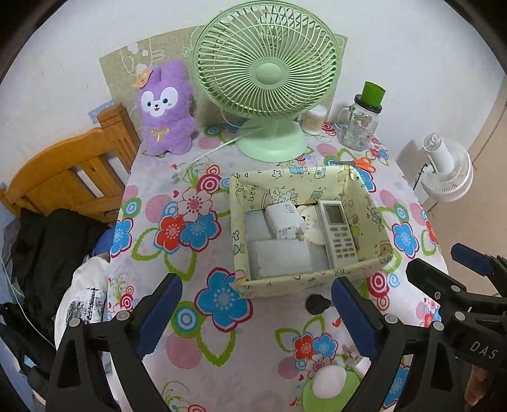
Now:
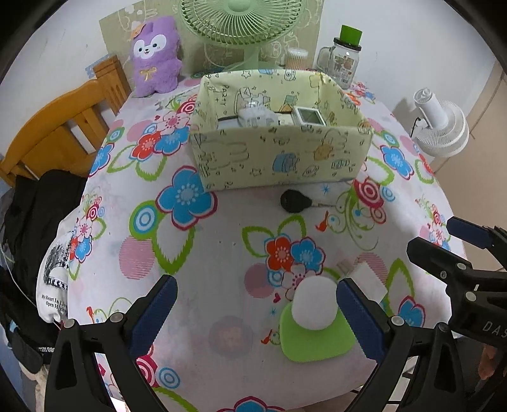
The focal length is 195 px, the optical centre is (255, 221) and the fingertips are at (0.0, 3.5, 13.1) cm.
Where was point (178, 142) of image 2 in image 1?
[205, 235]
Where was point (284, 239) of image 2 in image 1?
[308, 336]
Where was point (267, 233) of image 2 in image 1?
[295, 333]
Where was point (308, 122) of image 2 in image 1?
[332, 224]
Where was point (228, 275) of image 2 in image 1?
[265, 366]
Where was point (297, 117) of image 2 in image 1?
[322, 216]
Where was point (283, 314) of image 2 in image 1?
[306, 388]
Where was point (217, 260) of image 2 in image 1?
[256, 355]
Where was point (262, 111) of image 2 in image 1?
[291, 214]
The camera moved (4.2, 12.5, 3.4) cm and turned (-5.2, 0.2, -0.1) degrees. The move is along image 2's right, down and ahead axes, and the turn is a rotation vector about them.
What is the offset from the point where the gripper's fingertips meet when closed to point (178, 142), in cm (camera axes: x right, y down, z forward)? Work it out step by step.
In image 1: (205, 235)
Lens distortion: too large to triangulate
Depth by eye ≈ 28.5 cm
Right of the camera ≈ -12.8 cm
Down from the camera ≈ -13.1 cm
Offset = (right, down, depth) - fingertips = (-12.8, -13.1, 28.5) - (0.0, 3.5, 13.1) = (-12.8, -16.6, 15.4) cm
Is that point where the fingertips would close? no
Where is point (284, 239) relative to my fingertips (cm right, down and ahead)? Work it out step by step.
In image 1: (308, 336)
Lens distortion: too large to triangulate
Depth by eye ≈ 22.0 cm
Right of the camera = (x - centre x) · depth / focal length = (284 - 255) · 22.0 / 195 = 3.3 cm
Down from the camera = (y - centre y) · depth / focal length = (239 - 221) · 22.0 / 195 = 2.0 cm
Offset = (right, down, depth) - fingertips = (3.3, 2.0, 22.0) - (0.0, 3.5, 13.1) = (3.3, -1.5, 8.9) cm
Is that point where the fingertips would close? no
